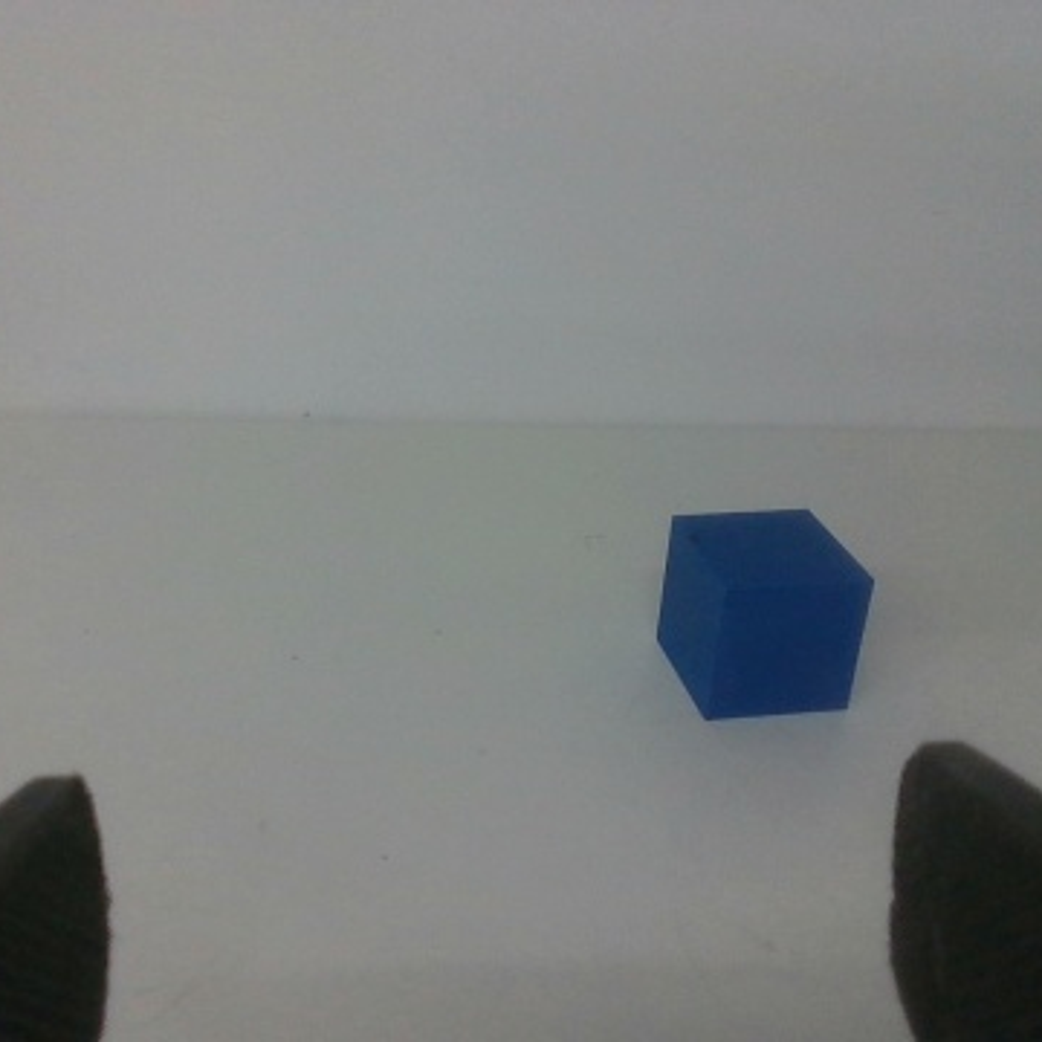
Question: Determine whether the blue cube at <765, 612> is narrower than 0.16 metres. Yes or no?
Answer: yes

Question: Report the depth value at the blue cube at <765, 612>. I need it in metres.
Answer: 0.422 metres

